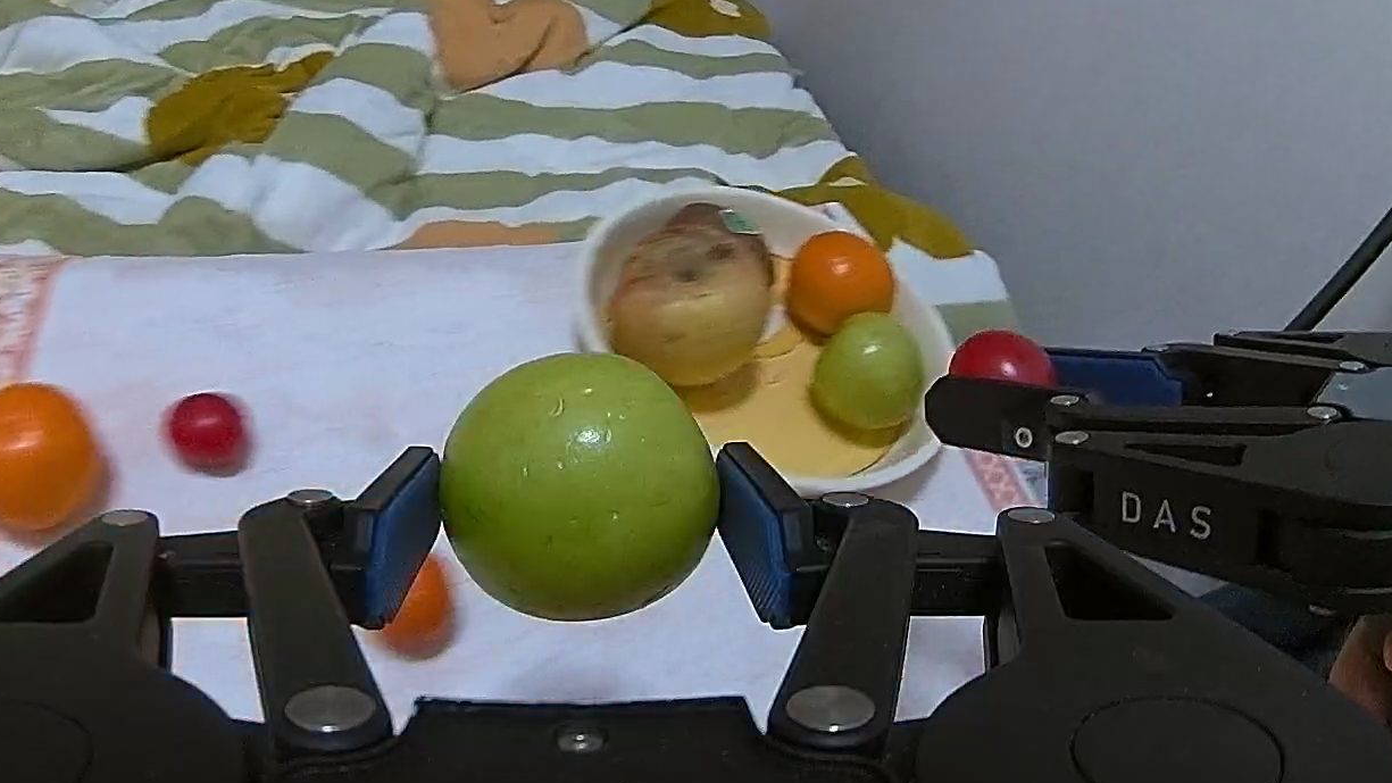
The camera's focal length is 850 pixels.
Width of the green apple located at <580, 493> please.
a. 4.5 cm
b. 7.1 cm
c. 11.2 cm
a. 4.5 cm
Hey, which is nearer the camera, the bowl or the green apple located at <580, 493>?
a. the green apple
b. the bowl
a. the green apple
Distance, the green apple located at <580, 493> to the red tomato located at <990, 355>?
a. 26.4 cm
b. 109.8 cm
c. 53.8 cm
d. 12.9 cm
d. 12.9 cm
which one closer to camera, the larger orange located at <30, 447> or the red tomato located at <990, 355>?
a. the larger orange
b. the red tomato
b. the red tomato
